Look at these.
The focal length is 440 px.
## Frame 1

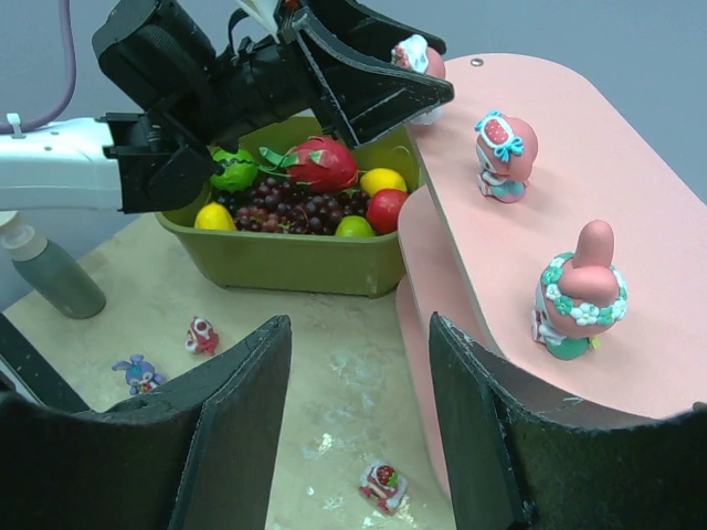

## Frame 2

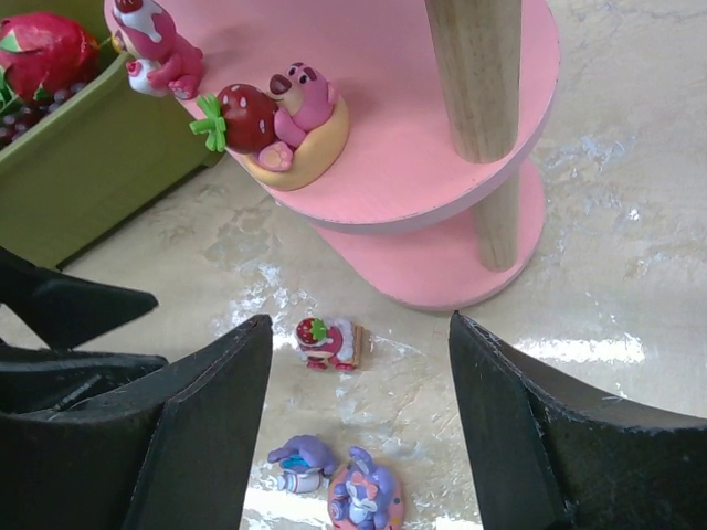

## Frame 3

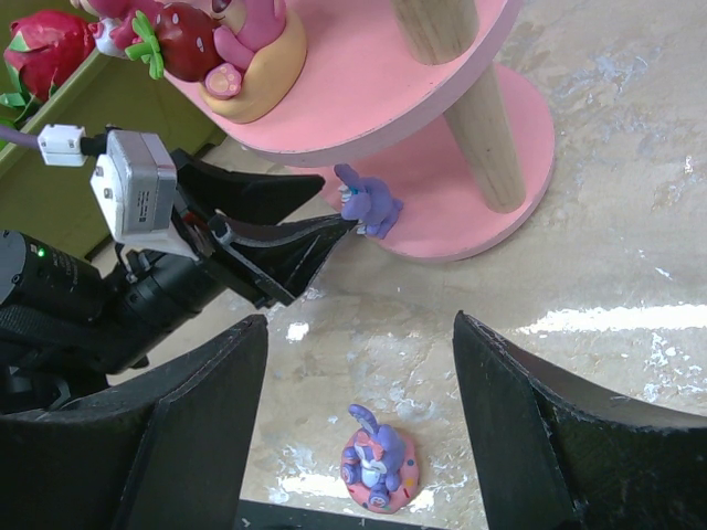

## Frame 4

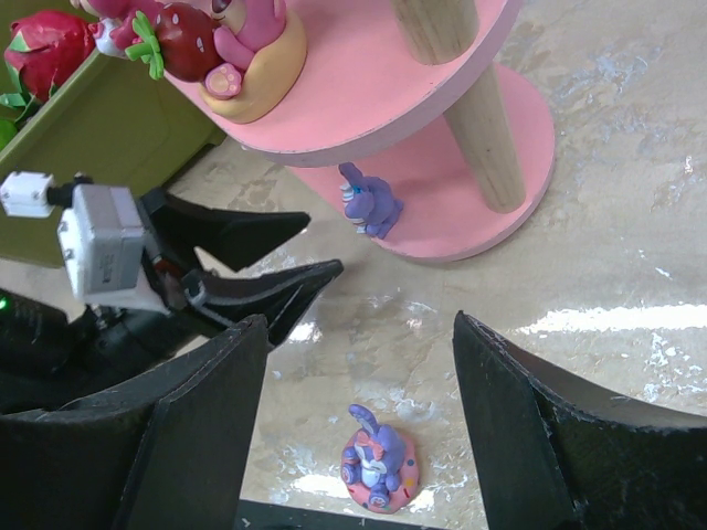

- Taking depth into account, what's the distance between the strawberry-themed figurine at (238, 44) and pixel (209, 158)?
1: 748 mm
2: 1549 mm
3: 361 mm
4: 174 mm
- 3
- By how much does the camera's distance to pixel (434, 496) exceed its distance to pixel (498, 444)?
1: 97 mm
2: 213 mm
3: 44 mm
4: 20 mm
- 2
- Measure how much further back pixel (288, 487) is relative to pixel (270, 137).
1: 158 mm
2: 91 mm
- 1
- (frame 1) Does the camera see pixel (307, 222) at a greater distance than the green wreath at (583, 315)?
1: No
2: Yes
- 2
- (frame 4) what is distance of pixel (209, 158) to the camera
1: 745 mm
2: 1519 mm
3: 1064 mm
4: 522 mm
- 4
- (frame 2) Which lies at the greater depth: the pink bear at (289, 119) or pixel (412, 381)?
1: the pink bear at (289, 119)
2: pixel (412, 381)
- 2
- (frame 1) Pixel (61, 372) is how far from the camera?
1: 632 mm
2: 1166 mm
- 1
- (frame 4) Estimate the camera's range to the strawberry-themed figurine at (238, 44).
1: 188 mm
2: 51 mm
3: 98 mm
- 1
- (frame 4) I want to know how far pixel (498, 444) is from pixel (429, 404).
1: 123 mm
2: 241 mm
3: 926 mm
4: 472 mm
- 2
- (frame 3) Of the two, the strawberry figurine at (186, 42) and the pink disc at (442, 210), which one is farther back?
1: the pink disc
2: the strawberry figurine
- 1
